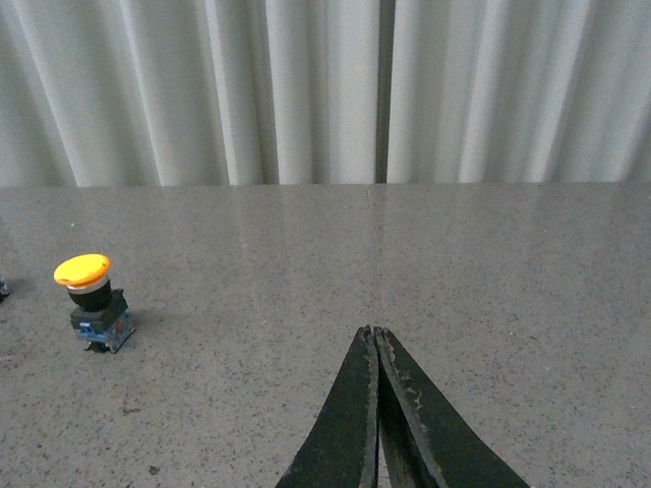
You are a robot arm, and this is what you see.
What's the range from the camera to the point at column 105, row 260?
(A) 0.170 m (B) 0.092 m (C) 0.050 m (D) 0.315 m
(D)

Q: distance between the point at column 205, row 424 and the point at column 574, row 319?
(A) 0.323 m (B) 0.163 m
(A)

What's the depth of the point at column 560, row 383 in this frame?
(A) 0.300 m (B) 0.167 m
(A)

What's the distance between the point at column 254, row 365 and the point at column 560, row 383?
(A) 0.742 m (B) 0.416 m (C) 0.233 m (D) 1.324 m
(C)

